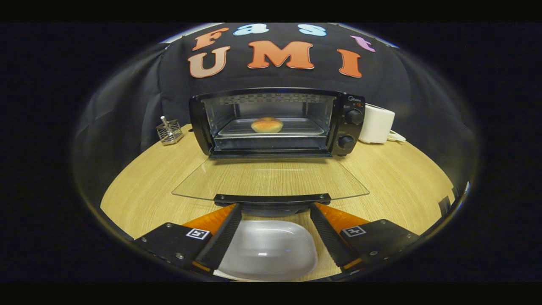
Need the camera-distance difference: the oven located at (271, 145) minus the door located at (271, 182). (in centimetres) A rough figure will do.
5 cm
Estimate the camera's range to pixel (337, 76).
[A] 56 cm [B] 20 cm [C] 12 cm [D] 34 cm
A
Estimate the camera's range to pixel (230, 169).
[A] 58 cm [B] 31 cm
B
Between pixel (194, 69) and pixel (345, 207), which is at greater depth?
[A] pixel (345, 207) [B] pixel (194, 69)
B
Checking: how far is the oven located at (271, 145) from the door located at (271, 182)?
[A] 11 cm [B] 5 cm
A
